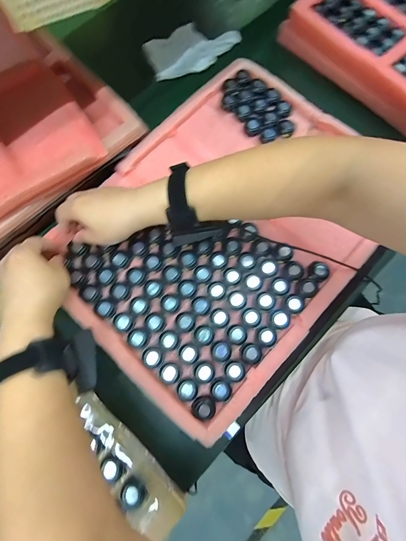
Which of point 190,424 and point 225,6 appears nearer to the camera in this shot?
point 190,424

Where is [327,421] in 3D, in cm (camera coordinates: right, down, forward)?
(12.2, 14.8, 26.5)

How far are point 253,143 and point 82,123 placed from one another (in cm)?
26.2

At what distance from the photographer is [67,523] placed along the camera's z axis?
7.51 inches

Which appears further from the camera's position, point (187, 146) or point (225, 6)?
point (225, 6)

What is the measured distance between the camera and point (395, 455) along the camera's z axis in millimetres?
203

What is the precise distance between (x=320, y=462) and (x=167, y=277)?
0.872 ft

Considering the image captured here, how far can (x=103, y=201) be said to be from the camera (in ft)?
1.00

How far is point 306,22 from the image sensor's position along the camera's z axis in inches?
18.35

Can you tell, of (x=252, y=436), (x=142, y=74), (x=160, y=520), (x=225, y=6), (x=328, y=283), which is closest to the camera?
(x=160, y=520)

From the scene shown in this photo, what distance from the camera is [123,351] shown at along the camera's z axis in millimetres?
356

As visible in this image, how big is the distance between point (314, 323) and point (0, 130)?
19.13 inches

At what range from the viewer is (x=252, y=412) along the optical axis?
0.36 metres

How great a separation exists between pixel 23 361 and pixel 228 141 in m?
0.42

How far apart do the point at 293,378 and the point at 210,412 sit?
0.13 m

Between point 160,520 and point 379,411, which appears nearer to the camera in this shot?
point 379,411

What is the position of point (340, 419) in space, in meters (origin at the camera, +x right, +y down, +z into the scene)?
(0.128, 0.139, 0.252)

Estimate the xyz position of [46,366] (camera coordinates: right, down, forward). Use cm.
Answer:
(-14.6, 9.0, 25.3)

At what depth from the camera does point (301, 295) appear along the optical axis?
0.38 m

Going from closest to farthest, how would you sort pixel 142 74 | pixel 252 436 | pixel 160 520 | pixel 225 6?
1. pixel 160 520
2. pixel 252 436
3. pixel 225 6
4. pixel 142 74

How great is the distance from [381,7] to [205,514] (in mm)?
1439

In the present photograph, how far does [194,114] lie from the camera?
0.45m

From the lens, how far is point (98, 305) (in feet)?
1.23
